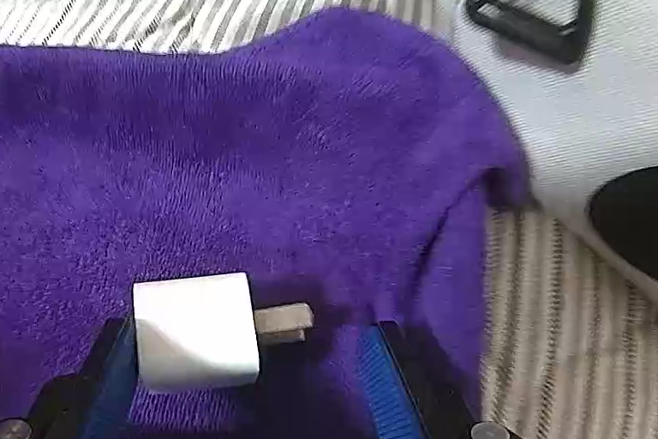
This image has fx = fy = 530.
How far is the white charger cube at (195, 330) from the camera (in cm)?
13.0
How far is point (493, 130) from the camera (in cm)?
12.9
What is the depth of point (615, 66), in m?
0.103
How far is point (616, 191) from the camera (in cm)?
12.1
